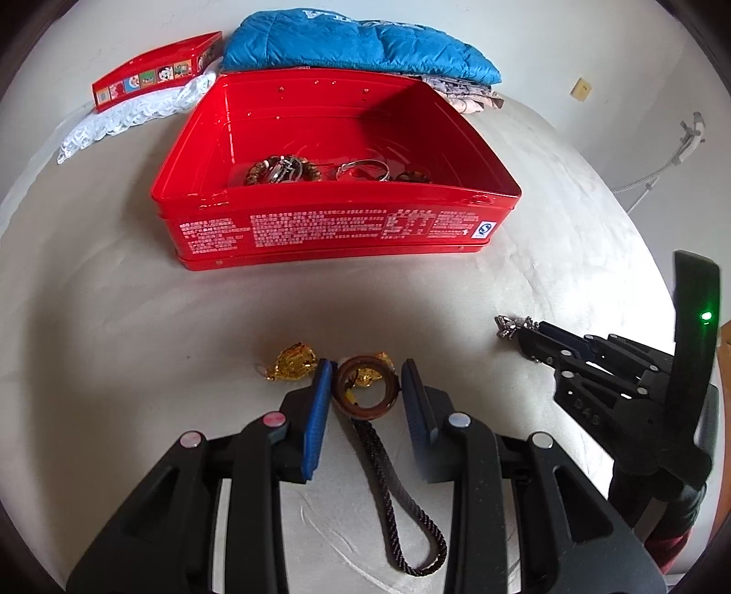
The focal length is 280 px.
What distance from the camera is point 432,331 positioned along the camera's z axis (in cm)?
18.3

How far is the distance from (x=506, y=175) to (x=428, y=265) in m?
0.10

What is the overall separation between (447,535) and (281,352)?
15.0 centimetres

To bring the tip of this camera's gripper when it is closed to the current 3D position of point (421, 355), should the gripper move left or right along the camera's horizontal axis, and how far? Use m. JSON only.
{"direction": "right", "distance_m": 0.034}

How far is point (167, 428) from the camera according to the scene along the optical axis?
11.9 cm

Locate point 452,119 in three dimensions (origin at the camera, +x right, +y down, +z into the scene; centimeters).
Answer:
(8.8, -18.7, 23.6)

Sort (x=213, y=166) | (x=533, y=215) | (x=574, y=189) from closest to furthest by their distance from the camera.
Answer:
(x=213, y=166), (x=533, y=215), (x=574, y=189)

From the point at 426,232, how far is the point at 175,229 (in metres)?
0.16

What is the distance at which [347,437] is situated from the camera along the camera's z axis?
141mm

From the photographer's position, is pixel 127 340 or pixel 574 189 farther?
pixel 574 189

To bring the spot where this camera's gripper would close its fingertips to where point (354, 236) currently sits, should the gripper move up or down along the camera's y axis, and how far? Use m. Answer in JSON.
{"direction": "up", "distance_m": 0.076}

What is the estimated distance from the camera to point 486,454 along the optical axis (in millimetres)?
63

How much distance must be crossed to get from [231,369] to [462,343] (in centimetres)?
14.8

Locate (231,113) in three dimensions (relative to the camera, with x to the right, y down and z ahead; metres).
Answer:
(-0.162, -0.223, 0.251)

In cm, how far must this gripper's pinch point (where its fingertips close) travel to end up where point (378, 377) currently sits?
3.0

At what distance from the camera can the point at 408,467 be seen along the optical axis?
0.452ft

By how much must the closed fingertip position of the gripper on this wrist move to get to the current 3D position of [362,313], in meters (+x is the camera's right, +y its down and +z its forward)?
(-0.002, -0.027, 0.048)

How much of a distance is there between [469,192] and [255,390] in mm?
174

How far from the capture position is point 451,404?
90mm

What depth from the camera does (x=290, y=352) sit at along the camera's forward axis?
0.15 meters

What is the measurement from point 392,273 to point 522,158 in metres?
0.35

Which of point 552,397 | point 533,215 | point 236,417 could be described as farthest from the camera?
point 533,215

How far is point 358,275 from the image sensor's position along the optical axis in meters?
0.19

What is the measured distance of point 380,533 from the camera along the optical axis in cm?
11.6

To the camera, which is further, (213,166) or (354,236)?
(213,166)

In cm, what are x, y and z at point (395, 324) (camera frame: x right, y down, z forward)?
(1.8, 1.5, 18.0)

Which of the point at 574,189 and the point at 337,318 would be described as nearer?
the point at 337,318
